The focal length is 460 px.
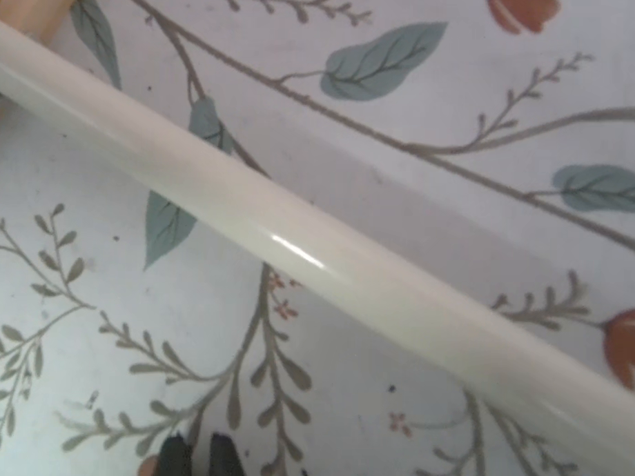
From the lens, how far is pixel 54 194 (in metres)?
0.10

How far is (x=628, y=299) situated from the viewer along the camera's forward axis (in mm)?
115

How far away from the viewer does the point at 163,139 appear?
0.09m

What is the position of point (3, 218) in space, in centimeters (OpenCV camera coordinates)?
(-7.9, -0.4, 10.1)

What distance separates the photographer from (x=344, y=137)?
11.3 centimetres

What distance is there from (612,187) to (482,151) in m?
0.03

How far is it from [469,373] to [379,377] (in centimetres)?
1.9

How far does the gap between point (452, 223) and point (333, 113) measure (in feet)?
0.12

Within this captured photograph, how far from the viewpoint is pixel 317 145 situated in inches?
4.42

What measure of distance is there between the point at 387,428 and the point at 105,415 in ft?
0.20

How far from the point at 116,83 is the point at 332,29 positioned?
0.06 metres

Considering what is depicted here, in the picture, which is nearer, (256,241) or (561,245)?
(256,241)

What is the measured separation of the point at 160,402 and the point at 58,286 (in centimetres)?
3.5

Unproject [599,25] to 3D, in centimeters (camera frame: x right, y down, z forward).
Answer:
(6.2, -4.6, 12.3)

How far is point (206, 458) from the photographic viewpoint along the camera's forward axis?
101 millimetres

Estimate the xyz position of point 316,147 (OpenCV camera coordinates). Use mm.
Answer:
(-1, -20, 112)

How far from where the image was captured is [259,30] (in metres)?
0.12

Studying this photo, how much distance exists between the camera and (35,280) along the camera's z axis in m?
0.10

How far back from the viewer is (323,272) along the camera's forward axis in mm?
91

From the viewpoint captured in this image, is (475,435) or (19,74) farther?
(475,435)
